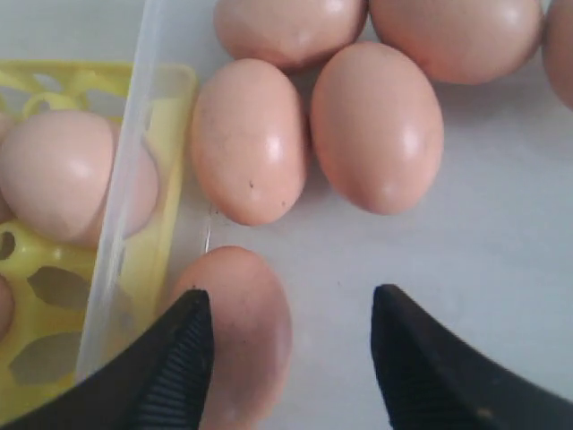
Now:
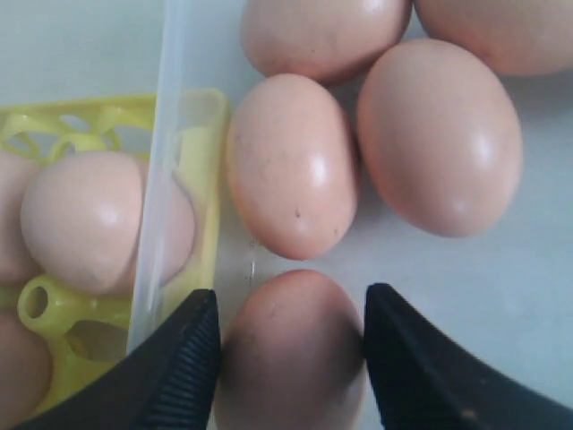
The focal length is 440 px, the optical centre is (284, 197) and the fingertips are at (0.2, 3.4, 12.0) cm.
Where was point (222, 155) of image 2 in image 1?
[188, 126]
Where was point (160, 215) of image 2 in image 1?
[128, 174]
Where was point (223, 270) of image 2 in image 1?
[180, 232]
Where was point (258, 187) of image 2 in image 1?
[218, 157]
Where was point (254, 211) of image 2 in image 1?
[213, 178]
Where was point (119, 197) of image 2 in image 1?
[91, 155]
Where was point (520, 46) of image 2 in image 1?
[451, 59]
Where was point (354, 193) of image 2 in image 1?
[302, 171]
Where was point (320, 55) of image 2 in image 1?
[284, 46]
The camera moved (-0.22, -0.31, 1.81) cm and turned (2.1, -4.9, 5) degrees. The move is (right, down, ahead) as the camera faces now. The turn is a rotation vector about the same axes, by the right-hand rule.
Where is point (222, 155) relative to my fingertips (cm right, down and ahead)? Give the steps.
In image 1: (188, 126)
Lens distortion: small
Corrected for the turn = (188, 126) rotated by (-2.1, 4.9, -5) degrees = (222, 150)
Disparity in y = 150 - 155 = -5 px, too small to triangulate
Estimated depth ≈ 15.0 cm
Right of the camera = (x - centre x) × depth / focal length = (222 - 284) × 15.0 / 440 = -2.1 cm
Down from the camera = (y - centre y) × depth / focal length = (155 - 197) × 15.0 / 440 = -1.4 cm
Offset = (right, down, depth) - fingertips = (-2.1, -1.4, 15.0) - (0.2, 3.4, 12.0) = (-2.3, -4.8, 3.0) cm
Between the fingers? no
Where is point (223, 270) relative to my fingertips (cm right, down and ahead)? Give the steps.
In image 1: (180, 232)
Lens distortion: small
Corrected for the turn = (180, 232) rotated by (-2.1, 4.9, -5) degrees = (223, 255)
Disparity in y = 255 - 270 = -15 px
Pixels from centre = 255 - 197 = 58 px
Depth = (focal length × move down - pixels from centre × move ahead) / disparity = (440 × (-0.31) - 58 × 1.81) / (-15) = (-136.4 - 104.98) / (-15) = -241.38 / (-15) = 16.1 cm
Right of the camera = (x - centre x) × depth / focal length = (223 - 284) × 16.1 / 440 = -2.2 cm
Down from the camera = (y - centre y) × depth / focal length = (270 - 197) × 16.1 / 440 = 2.7 cm
Offset = (right, down, depth) - fingertips = (-2.2, 2.7, 16.1) - (0.2, 3.4, 12.0) = (-2.4, -0.7, 4.1) cm
Between the fingers? no
